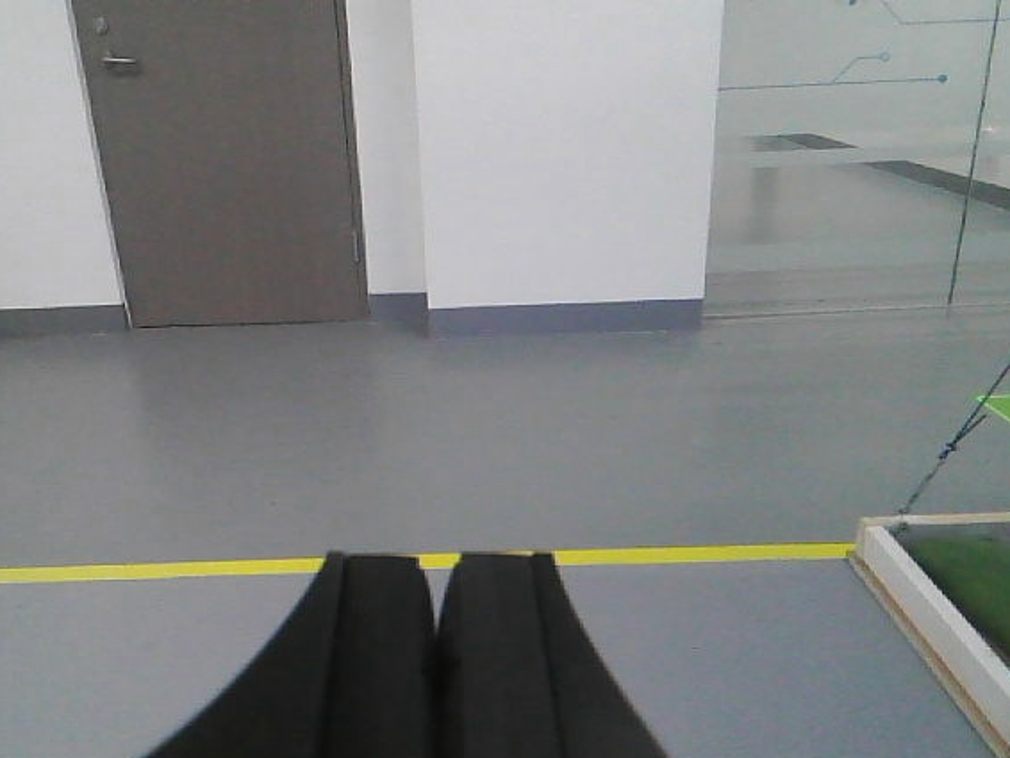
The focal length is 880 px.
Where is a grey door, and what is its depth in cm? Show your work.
Location: (225, 159)
Endpoints: (102, 169), (355, 149)
Span in the image = √((355 - 102)² + (169 - 149)²) = 254 px
True span ≈ 90.1 cm
Distance = focal length × true span / span in the image = 880 × 90.1 / 254 = 312.2 cm
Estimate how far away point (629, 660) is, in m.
1.466
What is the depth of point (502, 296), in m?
3.040
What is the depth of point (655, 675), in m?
1.429
